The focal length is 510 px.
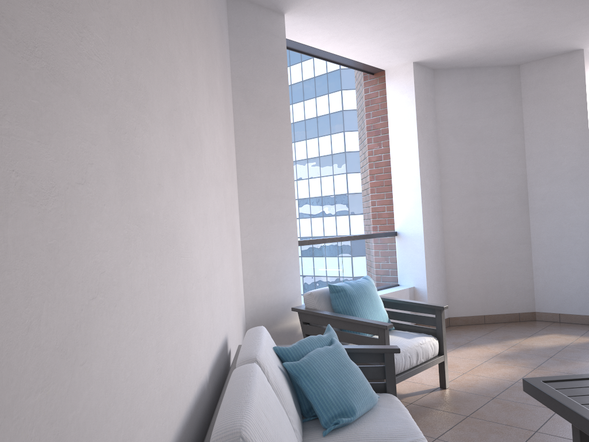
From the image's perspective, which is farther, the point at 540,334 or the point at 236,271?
the point at 540,334

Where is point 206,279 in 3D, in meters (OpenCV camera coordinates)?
(-0.33, 0.22, 1.92)

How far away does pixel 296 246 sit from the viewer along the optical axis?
13.1 feet

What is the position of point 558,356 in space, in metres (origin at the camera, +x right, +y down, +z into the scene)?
(2.23, 1.14, 4.30)

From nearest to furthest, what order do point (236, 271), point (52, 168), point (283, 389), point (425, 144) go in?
point (52, 168) < point (283, 389) < point (236, 271) < point (425, 144)

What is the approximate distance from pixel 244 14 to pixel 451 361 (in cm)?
325

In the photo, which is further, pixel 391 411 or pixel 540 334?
pixel 540 334

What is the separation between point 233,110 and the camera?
359cm

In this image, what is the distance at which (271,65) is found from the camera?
3887 millimetres

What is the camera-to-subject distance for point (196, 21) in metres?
2.05

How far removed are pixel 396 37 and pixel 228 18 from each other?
5.82ft

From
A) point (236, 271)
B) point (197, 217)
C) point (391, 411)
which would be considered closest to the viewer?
point (197, 217)

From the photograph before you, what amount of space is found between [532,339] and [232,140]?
11.6ft

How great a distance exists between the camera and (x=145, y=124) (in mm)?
1146

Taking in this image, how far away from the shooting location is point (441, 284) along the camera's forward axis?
5650 millimetres

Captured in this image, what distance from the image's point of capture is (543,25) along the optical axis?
460cm

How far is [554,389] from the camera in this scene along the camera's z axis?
2175 millimetres

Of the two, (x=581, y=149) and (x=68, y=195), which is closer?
(x=68, y=195)

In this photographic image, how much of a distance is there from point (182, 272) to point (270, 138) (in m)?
2.50

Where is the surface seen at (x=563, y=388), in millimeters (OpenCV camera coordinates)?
(1158, 722, 2197)

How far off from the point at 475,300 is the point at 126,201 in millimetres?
5414

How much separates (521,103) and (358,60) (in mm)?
2019

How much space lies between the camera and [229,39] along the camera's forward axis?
3.60m
